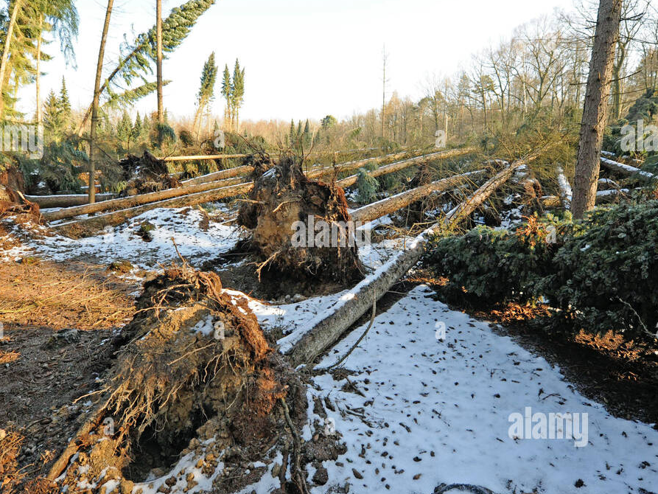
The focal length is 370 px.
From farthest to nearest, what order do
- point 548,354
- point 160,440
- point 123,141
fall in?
point 123,141
point 548,354
point 160,440

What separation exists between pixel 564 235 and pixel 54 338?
708 centimetres

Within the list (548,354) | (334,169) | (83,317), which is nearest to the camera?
(548,354)

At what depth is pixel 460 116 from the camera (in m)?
40.7

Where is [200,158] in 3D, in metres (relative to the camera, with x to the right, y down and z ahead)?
(-5.29, -3.59, 15.53)

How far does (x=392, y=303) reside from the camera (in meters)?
6.58

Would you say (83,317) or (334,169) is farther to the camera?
(334,169)

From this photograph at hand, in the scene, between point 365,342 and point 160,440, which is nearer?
point 160,440

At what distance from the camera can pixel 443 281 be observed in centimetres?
750

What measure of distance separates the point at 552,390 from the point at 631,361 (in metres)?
1.19

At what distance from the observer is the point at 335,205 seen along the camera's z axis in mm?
6888

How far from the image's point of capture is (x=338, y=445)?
334cm

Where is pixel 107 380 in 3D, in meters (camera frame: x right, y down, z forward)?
(-2.01, 1.22, 3.28)

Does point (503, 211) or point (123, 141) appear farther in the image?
point (123, 141)

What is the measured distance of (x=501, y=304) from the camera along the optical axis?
619 cm

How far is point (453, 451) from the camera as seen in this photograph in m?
3.35

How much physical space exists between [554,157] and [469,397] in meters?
10.8

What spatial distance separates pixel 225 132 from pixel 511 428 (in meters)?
15.0

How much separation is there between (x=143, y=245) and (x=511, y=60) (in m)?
34.4

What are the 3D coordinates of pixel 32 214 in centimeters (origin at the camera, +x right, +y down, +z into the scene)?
(-807, -86, 1016)

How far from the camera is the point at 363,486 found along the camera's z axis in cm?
296

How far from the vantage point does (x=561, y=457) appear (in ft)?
10.6

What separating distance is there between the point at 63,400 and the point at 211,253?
520 cm
